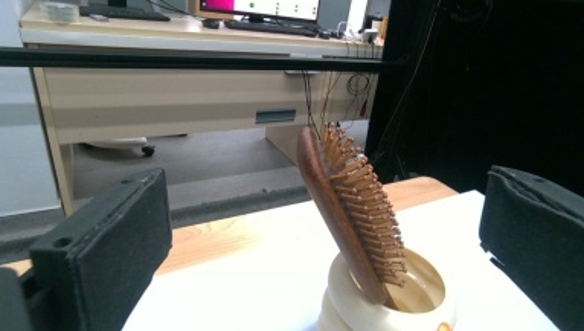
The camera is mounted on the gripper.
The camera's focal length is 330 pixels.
Q1. what is distance of the brush located at column 351, row 206 to the camera
Use mm. Just the number.
A1. 197

Q2. What's the camera depth reading for the desk located at column 156, row 92 in mm? Just the number.
A2. 1270

Q3. Estimate the distance between the camera and the point at column 46, row 182. Use mm. Just the number.
A3. 1198

Q4. So which is further, the point at column 215, row 186 or the point at column 386, row 301?
A4. point at column 215, row 186

Q5. What depth would a depth sensor at the camera report for the point at column 73, row 174 in mm? Just the number.
A5. 1565

